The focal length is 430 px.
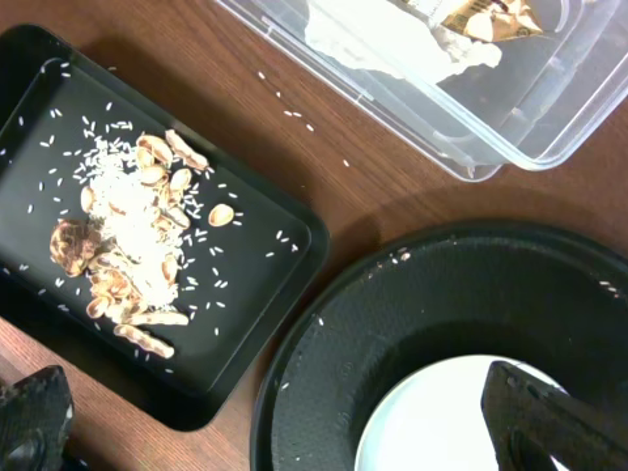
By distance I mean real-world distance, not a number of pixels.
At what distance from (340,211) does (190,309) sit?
0.466 ft

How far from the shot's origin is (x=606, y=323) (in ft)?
1.169

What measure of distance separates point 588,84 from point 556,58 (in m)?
0.075

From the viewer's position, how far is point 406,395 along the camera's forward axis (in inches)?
13.57

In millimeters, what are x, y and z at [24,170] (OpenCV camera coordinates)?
(-227, -51, 314)

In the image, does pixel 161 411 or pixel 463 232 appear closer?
pixel 161 411

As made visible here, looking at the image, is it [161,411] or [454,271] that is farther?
[454,271]

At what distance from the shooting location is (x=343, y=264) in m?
0.341

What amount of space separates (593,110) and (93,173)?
1.095 feet

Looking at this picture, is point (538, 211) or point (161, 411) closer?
point (161, 411)

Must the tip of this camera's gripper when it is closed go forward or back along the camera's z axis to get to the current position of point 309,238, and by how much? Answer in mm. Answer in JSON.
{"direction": "forward", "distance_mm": 239}

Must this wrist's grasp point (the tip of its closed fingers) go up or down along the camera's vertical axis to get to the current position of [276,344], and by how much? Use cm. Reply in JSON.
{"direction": "down", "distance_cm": 5.4}

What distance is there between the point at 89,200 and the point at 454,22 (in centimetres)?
30.1

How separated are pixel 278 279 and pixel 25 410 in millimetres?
262

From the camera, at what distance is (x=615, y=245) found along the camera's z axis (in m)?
0.359

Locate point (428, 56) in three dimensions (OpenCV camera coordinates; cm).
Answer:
(8.0, -12.5, 30.5)

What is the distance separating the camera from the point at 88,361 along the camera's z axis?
0.998 ft

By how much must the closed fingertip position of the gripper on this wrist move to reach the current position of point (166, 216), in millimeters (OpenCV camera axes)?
(-106, -49, 228)

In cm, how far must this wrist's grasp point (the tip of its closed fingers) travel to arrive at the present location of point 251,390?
26.7

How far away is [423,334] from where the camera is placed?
346 millimetres

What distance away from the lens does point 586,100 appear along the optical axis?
10.15 inches

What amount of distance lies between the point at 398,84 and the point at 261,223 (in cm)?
14.7

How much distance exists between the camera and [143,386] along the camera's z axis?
0.318m

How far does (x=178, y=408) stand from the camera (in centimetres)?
32.2

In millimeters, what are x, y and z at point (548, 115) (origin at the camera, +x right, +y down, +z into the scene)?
(152, -78, 287)
